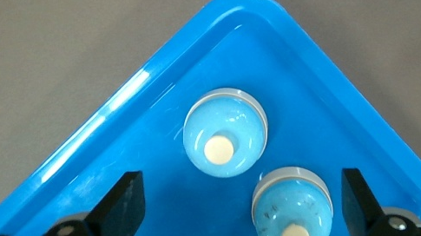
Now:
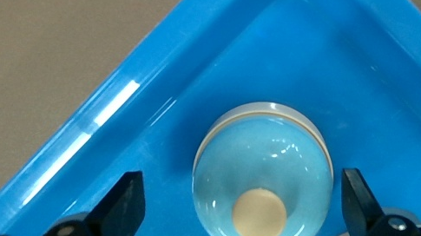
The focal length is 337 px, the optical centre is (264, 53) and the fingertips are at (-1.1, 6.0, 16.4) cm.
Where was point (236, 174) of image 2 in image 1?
[208, 128]
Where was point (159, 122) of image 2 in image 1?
[164, 97]
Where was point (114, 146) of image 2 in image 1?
[127, 119]
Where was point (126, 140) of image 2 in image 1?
[138, 113]
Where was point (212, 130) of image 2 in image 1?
[196, 103]
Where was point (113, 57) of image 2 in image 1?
[136, 57]
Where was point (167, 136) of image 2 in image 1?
[170, 106]
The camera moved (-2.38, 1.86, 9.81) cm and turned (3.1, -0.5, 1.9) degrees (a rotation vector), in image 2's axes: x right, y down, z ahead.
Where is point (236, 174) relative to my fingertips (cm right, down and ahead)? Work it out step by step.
Same point in image 1: (208, 128)
Lens distortion: small
With the camera's turn undone = (208, 128) rotated by (-3.1, 0.5, -1.9) degrees = (213, 149)
Shift in y = 149 - 174 = -25 px
Pixels from centre = 149 - 53 = 96 px
Depth = (focal length · move down - pixels from centre · move ahead) / shift = (337 · 1.86 - 96 · 9.81) / (-25) = (626.82 - 941.76) / (-25) = -314.94 / (-25) = 12.6 cm
Right of the camera = (x - centre x) · depth / focal length = (236 - 264) · 12.6 / 337 = -1.0 cm
Down from the camera = (y - centre y) · depth / focal length = (174 - 53) · 12.6 / 337 = 4.5 cm
Offset = (right, down, depth) - fingertips = (-1.0, 4.5, 12.6) - (-1.1, 6.0, 16.4) = (0.1, -1.5, -3.8) cm
Would the fingertips close on that exact spot? no
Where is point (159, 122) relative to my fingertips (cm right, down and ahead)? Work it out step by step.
Same point in image 1: (164, 97)
Lens distortion: small
With the camera's turn undone = (164, 97) rotated by (-3.1, 0.5, -1.9) degrees = (168, 119)
Shift in x = 168 - 159 = 9 px, too small to triangulate
Depth ≈ 15.9 cm
Right of the camera = (x - centre x) · depth / focal length = (159 - 264) · 15.9 / 337 = -5.0 cm
Down from the camera = (y - centre y) · depth / focal length = (122 - 53) · 15.9 / 337 = 3.3 cm
Offset = (right, down, depth) - fingertips = (-5.0, 3.3, 15.9) - (-1.1, 6.0, 16.4) = (-3.9, -2.7, -0.5) cm
Would the fingertips close on that exact spot? no
